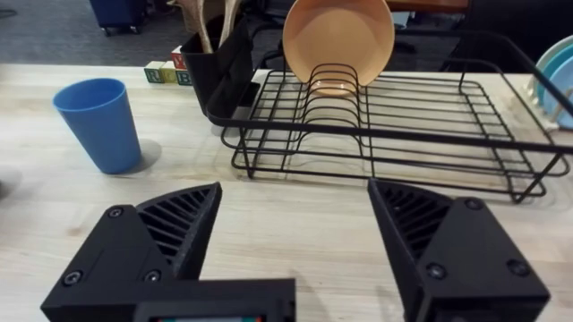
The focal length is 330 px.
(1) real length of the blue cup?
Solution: about 11.6 centimeters
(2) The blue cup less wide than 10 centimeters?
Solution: yes
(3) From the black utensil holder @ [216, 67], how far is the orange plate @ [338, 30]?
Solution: about 24.2 centimeters
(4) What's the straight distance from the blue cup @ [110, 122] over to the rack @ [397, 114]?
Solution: about 40.2 centimeters
